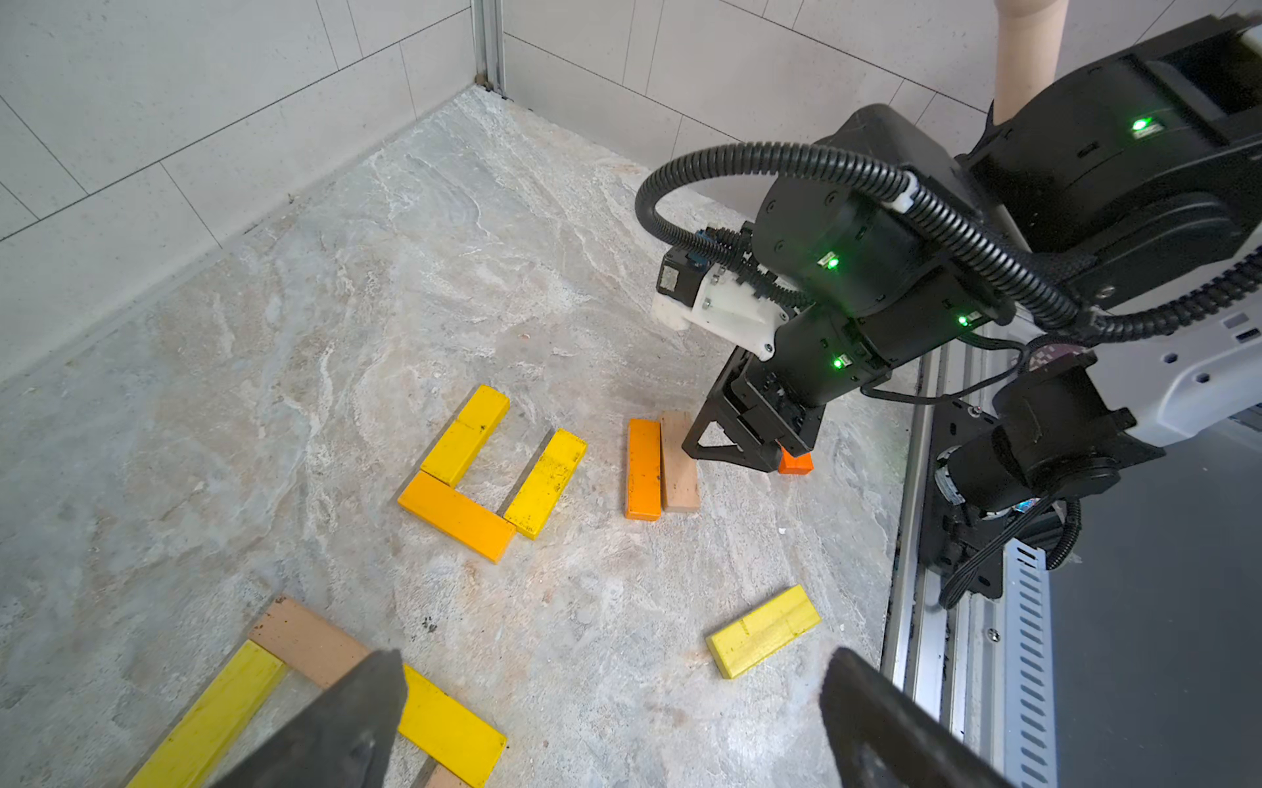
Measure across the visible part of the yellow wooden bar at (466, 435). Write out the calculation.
Real size ~ 8.6 cm
Opposite edges: (436, 478), (497, 392)
Apparent size = sqrt((497 - 436)**2 + (478 - 392)**2) = 105 px
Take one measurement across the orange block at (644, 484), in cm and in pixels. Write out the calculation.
Real size ~ 8.7 cm
Opposite edges: (643, 520), (647, 420)
Apparent size = sqrt((647 - 643)**2 + (520 - 420)**2) = 100 px
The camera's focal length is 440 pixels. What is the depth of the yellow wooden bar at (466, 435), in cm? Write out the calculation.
Distance from the camera = focal length * real size / apparent size = 440 * 8.6 / 105 = 36.0 cm
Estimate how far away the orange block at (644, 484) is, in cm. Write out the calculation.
Distance from the camera = focal length * real size / apparent size = 440 * 8.7 / 100 = 38.3 cm
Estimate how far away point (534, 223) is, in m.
0.53
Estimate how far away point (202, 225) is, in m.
0.43
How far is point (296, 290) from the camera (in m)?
0.43
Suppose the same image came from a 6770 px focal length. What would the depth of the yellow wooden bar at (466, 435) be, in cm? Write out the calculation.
Distance from the camera = focal length * real size / apparent size = 6770 * 8.6 / 105 = 554.5 cm
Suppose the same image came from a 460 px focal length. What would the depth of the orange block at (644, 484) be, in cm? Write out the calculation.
Distance from the camera = focal length * real size / apparent size = 460 * 8.7 / 100 = 40.0 cm
